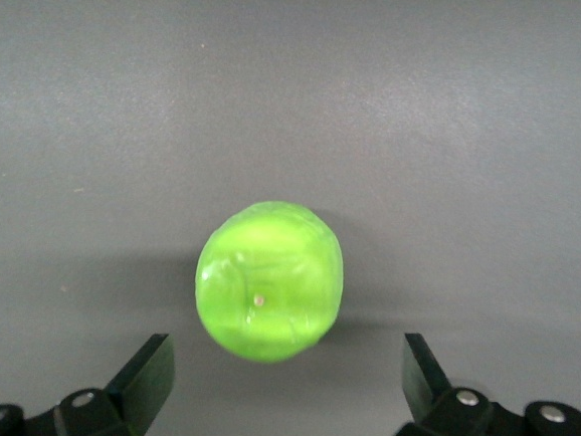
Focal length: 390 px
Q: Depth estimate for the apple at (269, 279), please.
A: 14.1 cm or so.
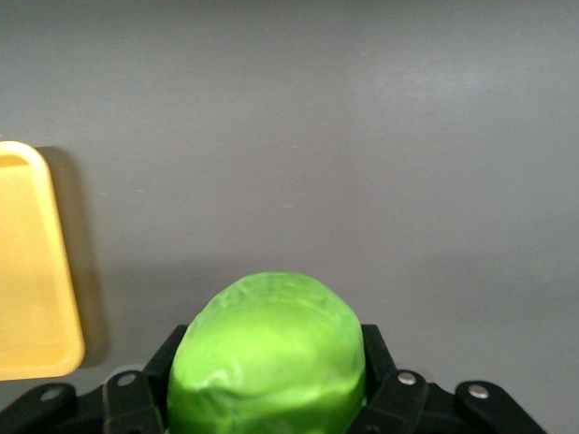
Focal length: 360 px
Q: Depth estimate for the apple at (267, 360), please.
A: 10.6 cm or so.
